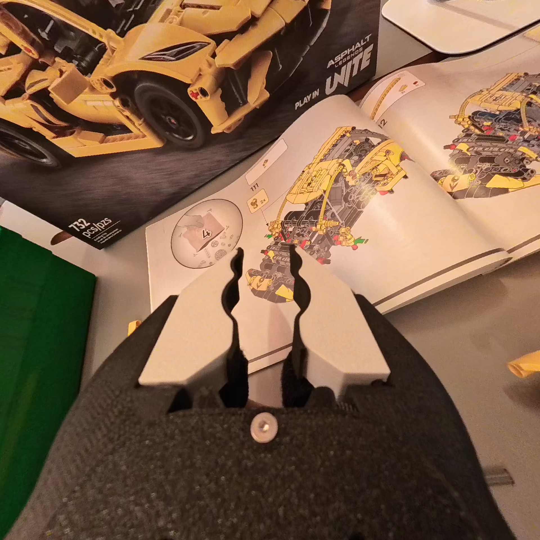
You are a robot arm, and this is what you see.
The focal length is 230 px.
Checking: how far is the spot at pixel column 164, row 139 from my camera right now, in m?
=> 0.216 metres
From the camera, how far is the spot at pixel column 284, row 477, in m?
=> 0.043 metres
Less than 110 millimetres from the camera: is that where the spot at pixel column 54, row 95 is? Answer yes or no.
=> no
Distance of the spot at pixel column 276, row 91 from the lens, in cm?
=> 22.4 centimetres
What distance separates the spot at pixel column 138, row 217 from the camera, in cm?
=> 26.6 centimetres
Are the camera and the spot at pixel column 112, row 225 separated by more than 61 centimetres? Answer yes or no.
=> no
